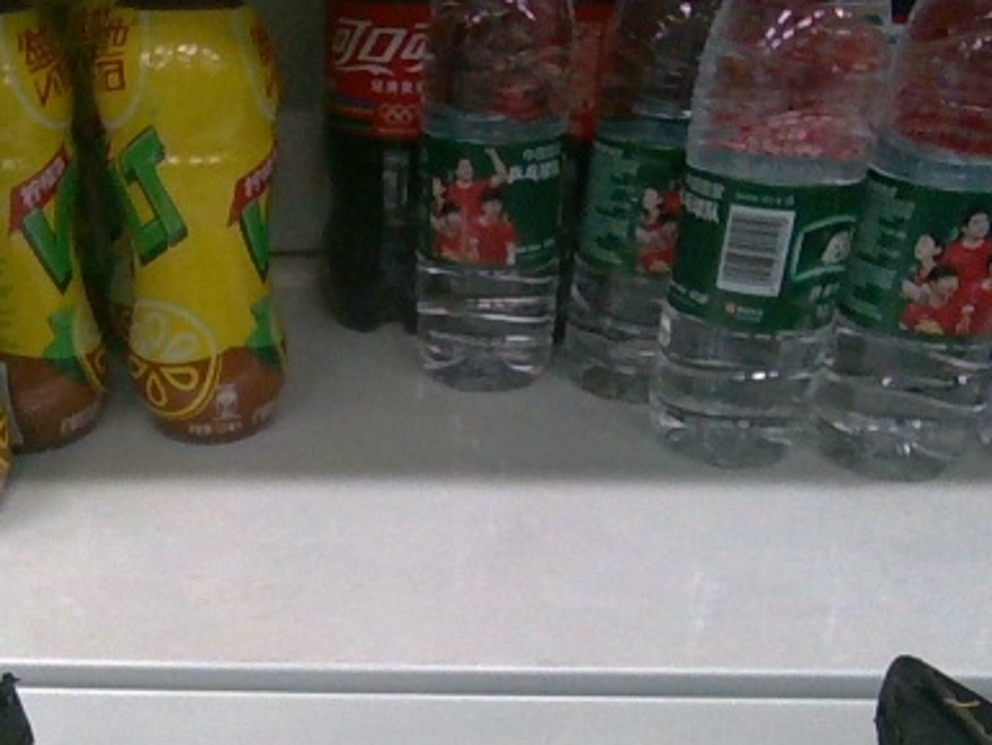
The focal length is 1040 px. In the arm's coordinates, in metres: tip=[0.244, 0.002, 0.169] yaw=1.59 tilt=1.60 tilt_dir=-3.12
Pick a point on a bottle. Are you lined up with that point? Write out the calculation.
Bottle: at (990, 88)
Going straight down, the gripper lands: below the picture
Error right in the picture ≈ 0.204 m
Error up in the picture ≈ 0.282 m
Picture right, in the arm's axes = (cos(yaw), sin(yaw)) = (cos(1.59), sin(1.59)) = (-0.019, 1.000)
Picture up, in the arm's axes = (-sin(yaw), cos(yaw)) = (-1.000, -0.019)
Move = error right × picture right + error up × picture up = 0.204 × (-0.019, 1.000) + 0.282 × (-1.000, -0.019) = (-0.286, 0.199) m
Goal = tip + move = (0.244, 0.002) + (-0.286, 0.199) = (-0.042, 0.201) m
Length of the move = √((-0.286)² + 0.199²) = 0.348 m
Lined up (within 0.02 m)? 0.348 ≥ 0.02, so no
